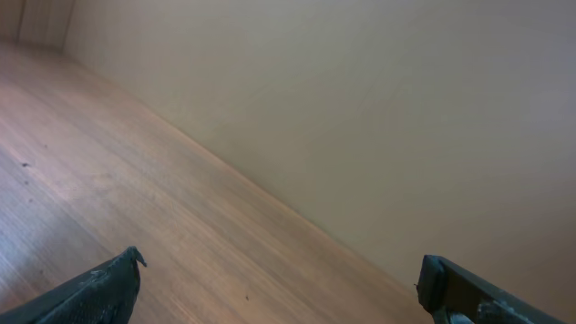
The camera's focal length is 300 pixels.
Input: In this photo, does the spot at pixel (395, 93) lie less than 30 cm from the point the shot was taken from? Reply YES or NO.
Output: NO.
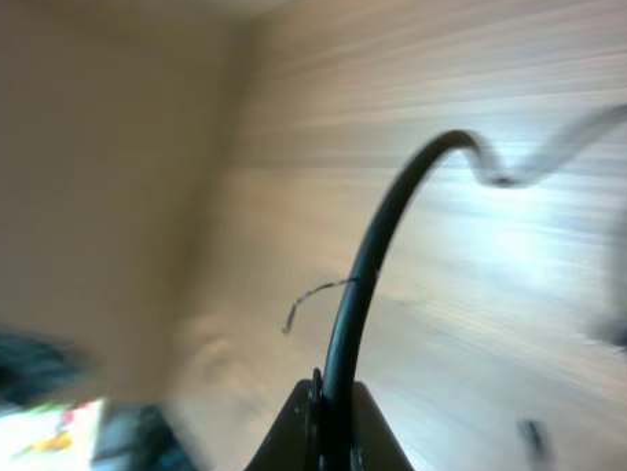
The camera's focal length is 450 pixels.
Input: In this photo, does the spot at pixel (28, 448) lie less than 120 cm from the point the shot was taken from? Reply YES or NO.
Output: NO.
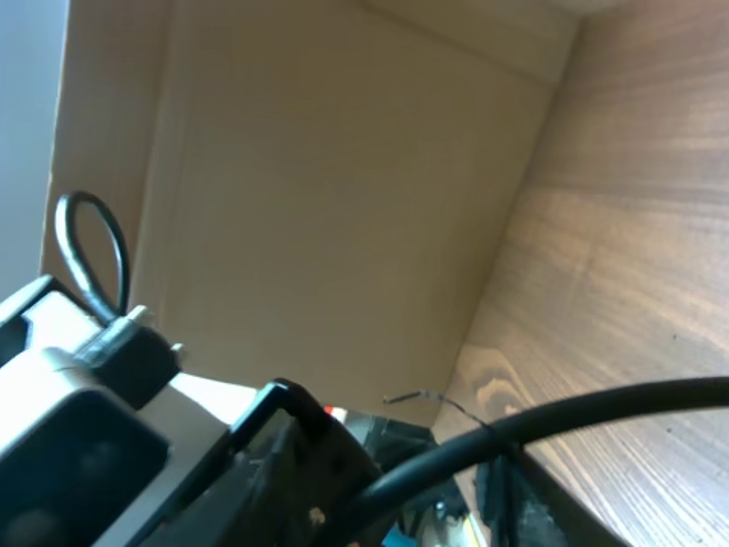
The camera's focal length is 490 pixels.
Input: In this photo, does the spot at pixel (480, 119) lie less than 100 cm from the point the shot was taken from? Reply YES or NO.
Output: YES.
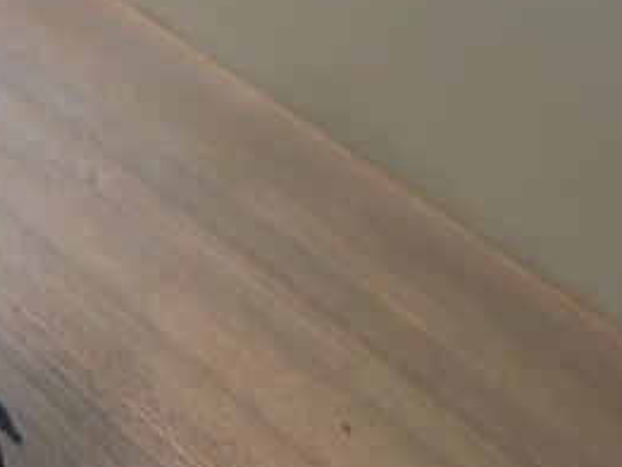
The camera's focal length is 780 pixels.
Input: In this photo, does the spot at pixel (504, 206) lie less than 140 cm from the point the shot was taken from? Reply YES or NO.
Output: YES.
